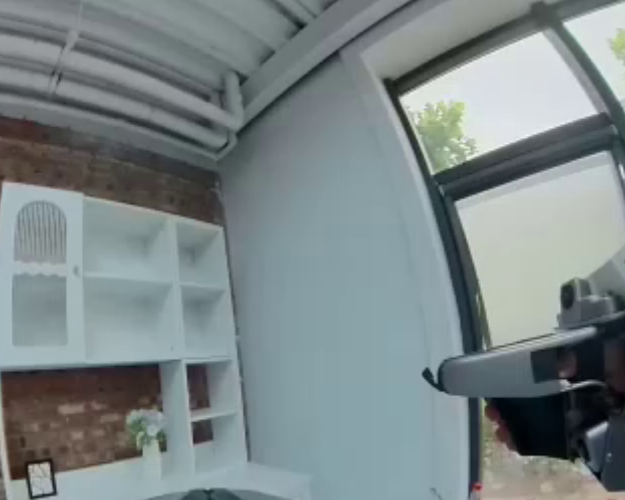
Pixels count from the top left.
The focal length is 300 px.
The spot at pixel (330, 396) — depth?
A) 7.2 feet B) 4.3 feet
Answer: B) 4.3 feet
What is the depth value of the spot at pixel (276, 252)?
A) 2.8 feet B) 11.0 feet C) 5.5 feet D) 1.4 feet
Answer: C) 5.5 feet
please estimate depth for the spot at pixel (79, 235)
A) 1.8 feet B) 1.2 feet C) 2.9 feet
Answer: C) 2.9 feet
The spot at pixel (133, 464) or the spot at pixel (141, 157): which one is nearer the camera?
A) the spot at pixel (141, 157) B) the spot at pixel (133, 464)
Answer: B) the spot at pixel (133, 464)
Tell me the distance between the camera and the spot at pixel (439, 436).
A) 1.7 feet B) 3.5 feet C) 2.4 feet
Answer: B) 3.5 feet
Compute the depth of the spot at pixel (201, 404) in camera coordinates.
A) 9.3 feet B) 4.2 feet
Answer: B) 4.2 feet
